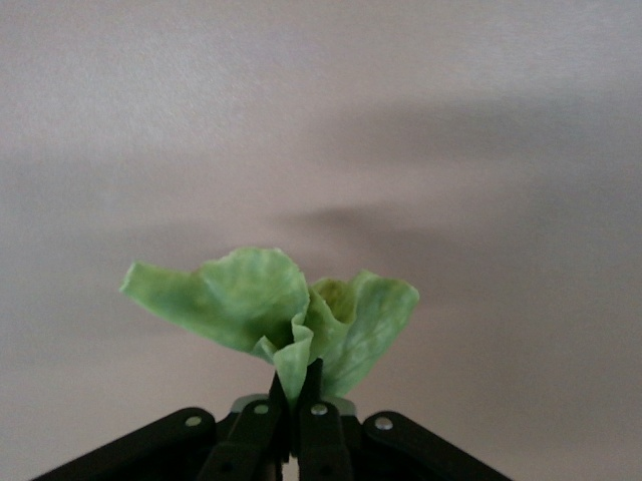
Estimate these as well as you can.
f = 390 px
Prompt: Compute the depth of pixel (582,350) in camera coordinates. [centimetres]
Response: 26.8 centimetres

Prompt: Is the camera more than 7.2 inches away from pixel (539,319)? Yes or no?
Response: yes

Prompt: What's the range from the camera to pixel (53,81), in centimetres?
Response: 21.5 centimetres

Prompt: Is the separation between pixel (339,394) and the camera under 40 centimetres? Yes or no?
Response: yes

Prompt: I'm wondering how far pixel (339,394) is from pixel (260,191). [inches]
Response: 5.1 inches

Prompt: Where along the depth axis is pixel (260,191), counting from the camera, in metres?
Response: 0.233 metres

